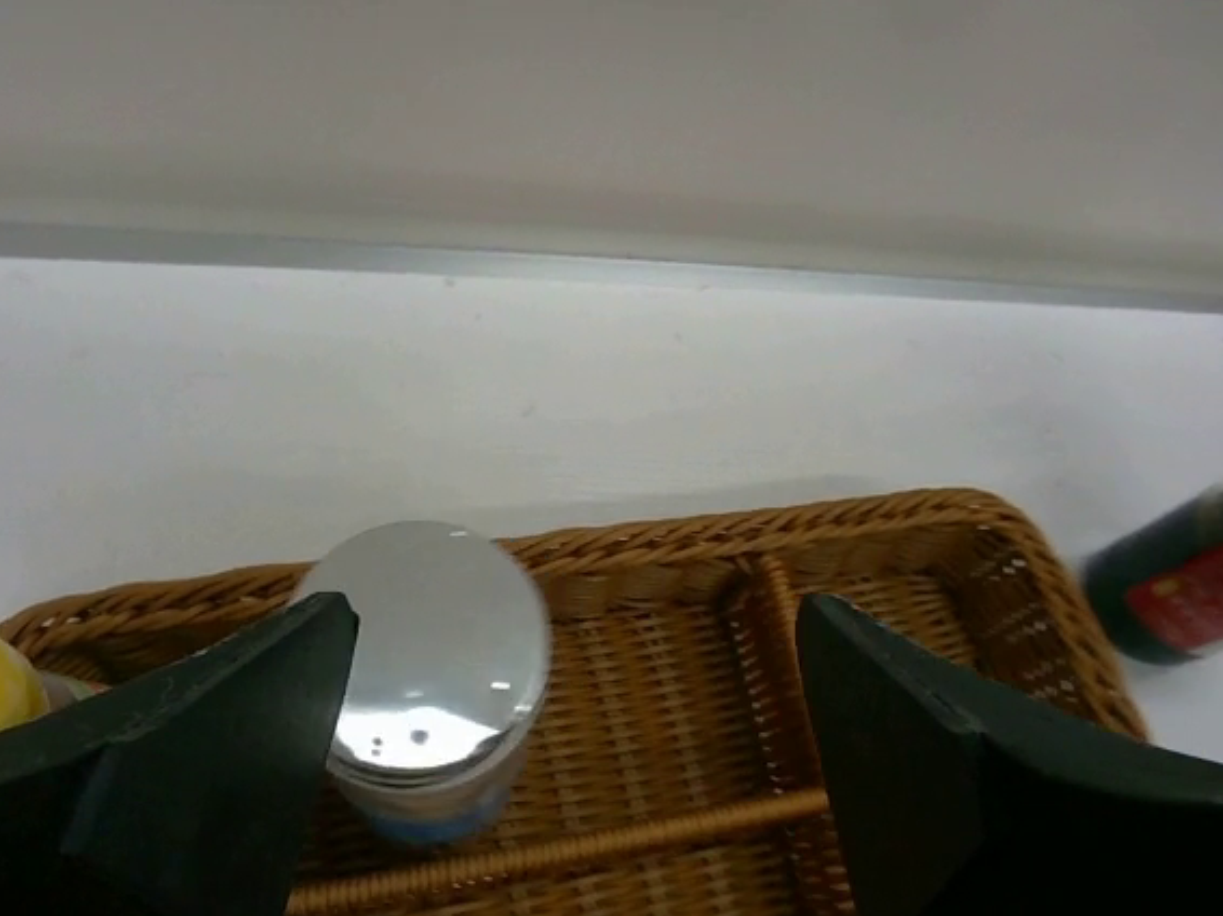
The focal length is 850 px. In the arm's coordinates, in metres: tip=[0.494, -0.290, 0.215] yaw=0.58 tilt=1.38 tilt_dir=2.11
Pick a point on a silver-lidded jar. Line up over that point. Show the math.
Silver-lidded jar: at (452, 649)
Spot straight below the gripper: (539, 679)
Offset right in the picture: about -0.019 m
Offset up in the picture: about 0.005 m
Picture right, in the arm's axes = (cos(yaw), sin(yaw)) = (cos(0.58), sin(0.58)) = (0.836, 0.548)
Picture up, in the arm's axes = (-sin(yaw), cos(yaw)) = (-0.548, 0.836)
Move = offset right * picture right + offset up * picture up = -0.019 * (0.836, 0.548) + 0.005 * (-0.548, 0.836) = (-0.019, -0.006) m
Target = tip + move = (0.494, -0.290) + (-0.019, -0.006) = (0.475, -0.296) m
Distance to move = sqrt((-0.019)^2 + (-0.006)^2) = 0.01992 m
Lined up already (within 0.02 m)? 0.01992 < 0.02, so yes
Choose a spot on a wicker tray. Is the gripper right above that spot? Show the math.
Wicker tray: at (653, 880)
Spot straight below the gripper: (539, 679)
Offset right in the picture: about 0.065 m
Offset up in the picture: about -0.026 m
Picture right, in the arm's axes = (cos(yaw), sin(yaw)) = (cos(0.58), sin(0.58)) = (0.836, 0.548)
Picture up, in the arm's axes = (-sin(yaw), cos(yaw)) = (-0.548, 0.836)
Move = offset right * picture right + offset up * picture up = 0.065 * (0.836, 0.548) + (-0.026) * (-0.548, 0.836) = (0.069, 0.014) m
Target = tip + move = (0.494, -0.290) + (0.069, 0.014) = (0.563, -0.276) m
Distance to move = sqrt(0.069^2 + 0.014^2) = 0.070 m
Lined up (within 0.02 m)? 0.070 >= 0.02, so no
